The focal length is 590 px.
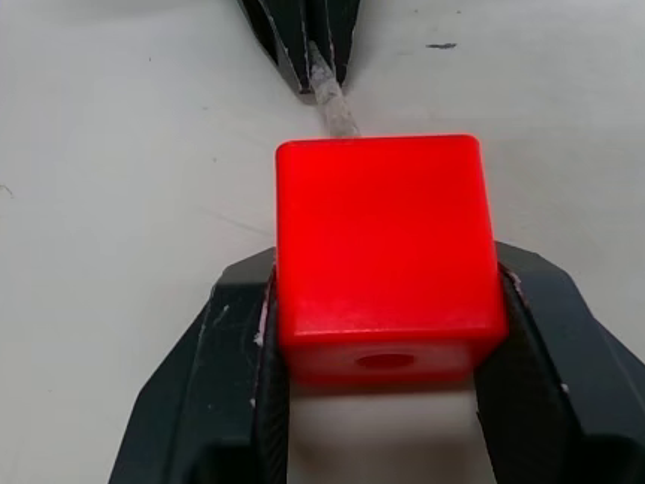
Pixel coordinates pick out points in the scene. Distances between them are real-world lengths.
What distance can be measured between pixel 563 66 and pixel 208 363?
0.097m

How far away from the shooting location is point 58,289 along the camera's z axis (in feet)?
0.347

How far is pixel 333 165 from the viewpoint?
8.0 cm

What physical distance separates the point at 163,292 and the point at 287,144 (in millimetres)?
39

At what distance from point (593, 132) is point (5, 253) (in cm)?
11.5

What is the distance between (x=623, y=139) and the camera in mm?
113

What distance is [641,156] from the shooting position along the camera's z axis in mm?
111

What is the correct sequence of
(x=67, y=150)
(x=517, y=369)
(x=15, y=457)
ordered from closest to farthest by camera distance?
(x=517, y=369) → (x=15, y=457) → (x=67, y=150)

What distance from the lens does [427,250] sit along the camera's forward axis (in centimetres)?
7.5

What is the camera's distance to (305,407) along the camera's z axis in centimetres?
9.4

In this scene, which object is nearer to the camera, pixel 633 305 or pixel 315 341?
pixel 315 341

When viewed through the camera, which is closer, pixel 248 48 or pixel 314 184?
pixel 314 184

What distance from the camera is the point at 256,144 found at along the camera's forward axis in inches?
4.58

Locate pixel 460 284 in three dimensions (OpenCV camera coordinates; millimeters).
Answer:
(17, 5, 73)

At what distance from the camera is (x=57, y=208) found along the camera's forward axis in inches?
4.44

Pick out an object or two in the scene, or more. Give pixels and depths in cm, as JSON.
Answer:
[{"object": "red block", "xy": [388, 253], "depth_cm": 7.5}]

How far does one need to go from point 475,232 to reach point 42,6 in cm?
11.9

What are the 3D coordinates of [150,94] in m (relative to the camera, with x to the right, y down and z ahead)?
(-0.037, -0.031, 0.123)
